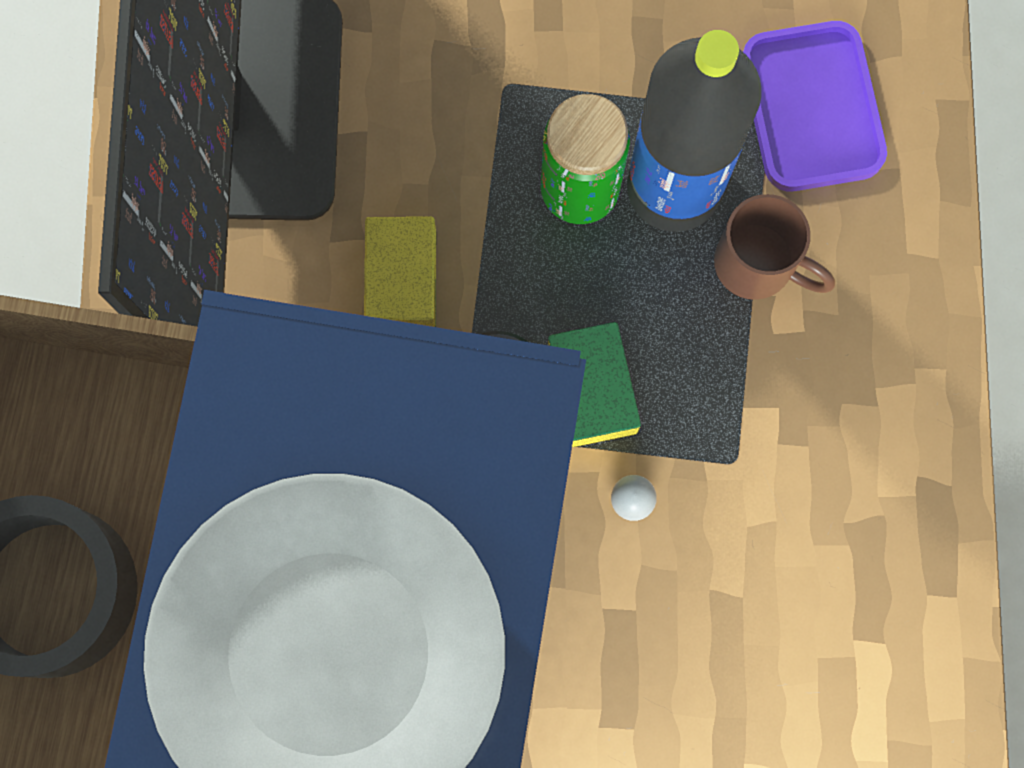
Which object has the greater depth, the plate @ x=324, y=634 or the monitor @ x=192, y=138?
[A] the plate
[B] the monitor
Answer: [B]
Which object has the greater depth, pixel x=28, y=6 or the ball @ x=633, y=497?
[A] the ball @ x=633, y=497
[B] pixel x=28, y=6
Answer: [B]
Which object has the greater depth, the sponge @ x=400, y=269 or pixel x=60, y=741?
[A] pixel x=60, y=741
[B] the sponge @ x=400, y=269
Answer: [B]
How far away does pixel x=556, y=677 sit from the point where this was shot?
[A] 137 cm
[B] 295 cm
Answer: [A]
